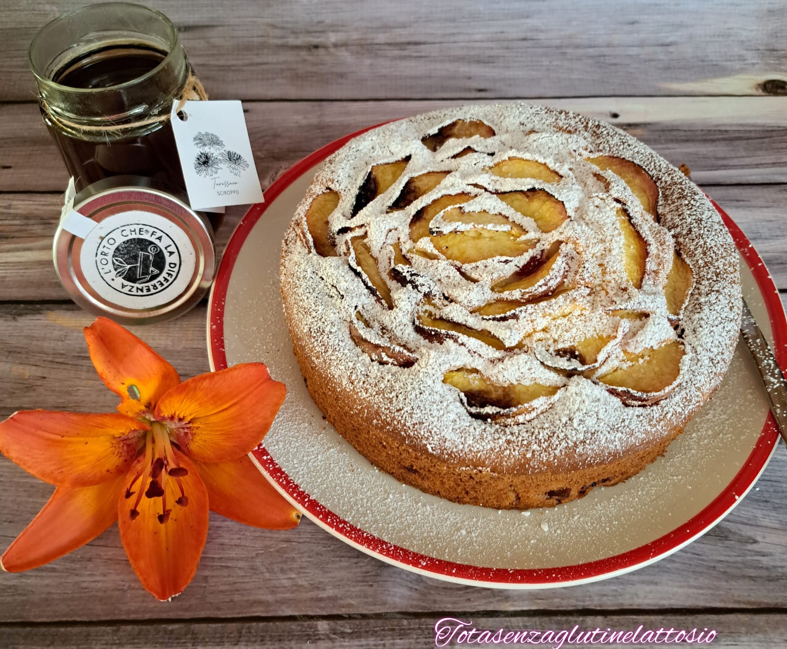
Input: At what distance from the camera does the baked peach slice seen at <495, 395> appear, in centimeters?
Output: Close to 45.4 centimeters.
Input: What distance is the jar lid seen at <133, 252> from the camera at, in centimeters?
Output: About 52.5 centimeters from the camera.
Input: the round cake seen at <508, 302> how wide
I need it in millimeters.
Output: Close to 207 millimeters.
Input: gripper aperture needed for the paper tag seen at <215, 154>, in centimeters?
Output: About 3.7 centimeters.
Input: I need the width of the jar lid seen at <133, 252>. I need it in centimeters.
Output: The jar lid seen at <133, 252>: about 8.1 centimeters.
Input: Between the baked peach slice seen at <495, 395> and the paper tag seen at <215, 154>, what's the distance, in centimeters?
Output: approx 19.4 centimeters
